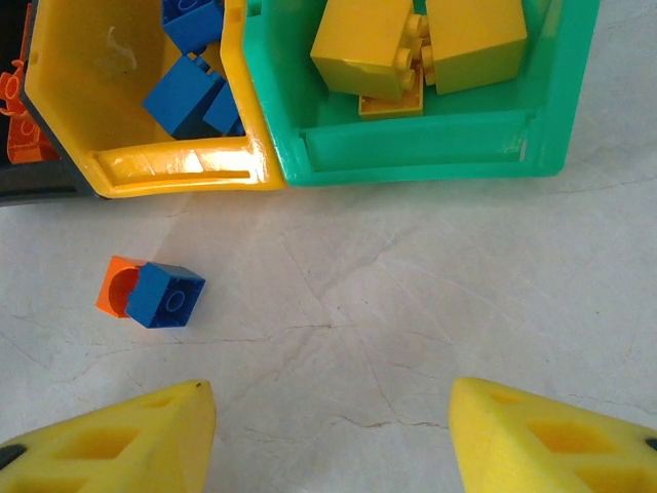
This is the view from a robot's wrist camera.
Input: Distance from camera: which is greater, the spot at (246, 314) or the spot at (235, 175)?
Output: The spot at (246, 314)
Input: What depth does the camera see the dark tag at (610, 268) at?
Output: Not found
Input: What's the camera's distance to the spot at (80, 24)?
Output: 20.8 centimetres
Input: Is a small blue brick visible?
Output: Yes
